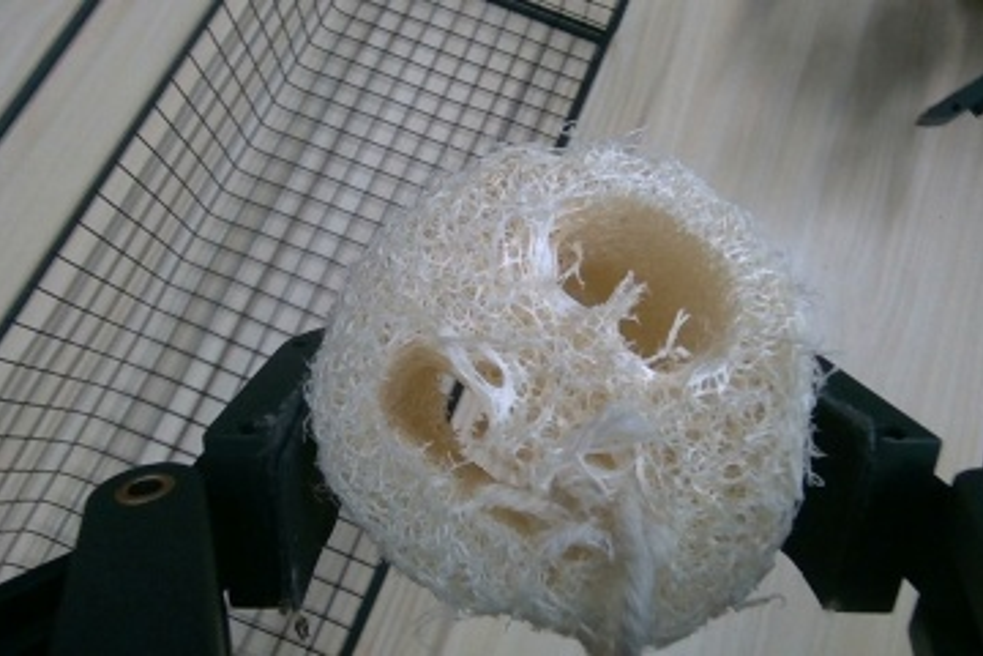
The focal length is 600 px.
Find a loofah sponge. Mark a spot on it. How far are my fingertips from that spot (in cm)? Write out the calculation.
Where the fingertips would meet: pixel (536, 367), depth: about 11.4 cm
Loofah sponge: pixel (563, 397), depth: about 6.6 cm
Ahead = object depth - fingertip depth = 6.6 - 11.4 = -4.8 cm
Right of the fingertips: about -0.1 cm
Down from the fingertips: about 0.0 cm
Straight-line distance = sqrt(ahead^2 + right^2 + down^2) = sqrt((-4.8)^2 + (-0.1)^2 + 0.0^2) = 4.8 cm
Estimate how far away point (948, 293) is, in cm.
29.9
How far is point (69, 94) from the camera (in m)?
0.295
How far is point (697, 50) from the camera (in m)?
0.325
